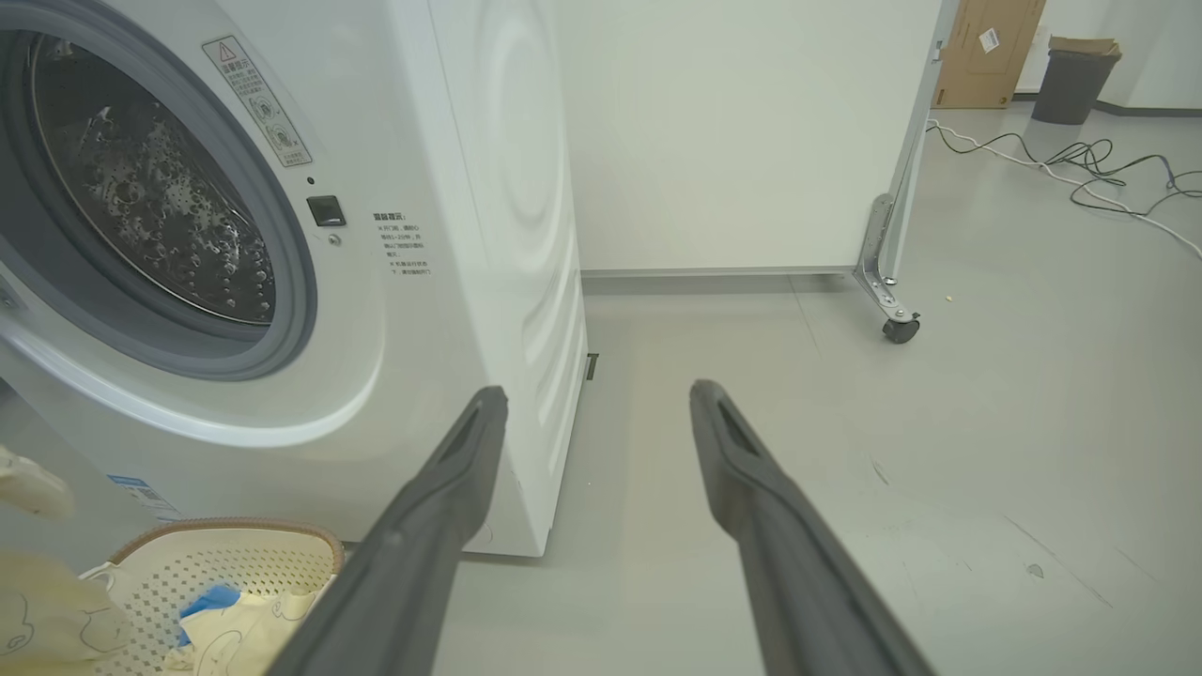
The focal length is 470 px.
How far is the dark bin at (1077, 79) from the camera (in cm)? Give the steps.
Actual size ≈ 24.1 cm
Endpoints: (1044, 72), (1103, 86)
Size in pixels = √((1103 − 1044)² + (86 − 72)²) = 61 px
Depth = focal length × actual size ÷ size in pixels = 470 × 24.1 ÷ 61 = 185.7 cm
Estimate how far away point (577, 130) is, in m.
0.859
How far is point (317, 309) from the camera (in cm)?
38.9
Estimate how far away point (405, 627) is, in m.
0.060
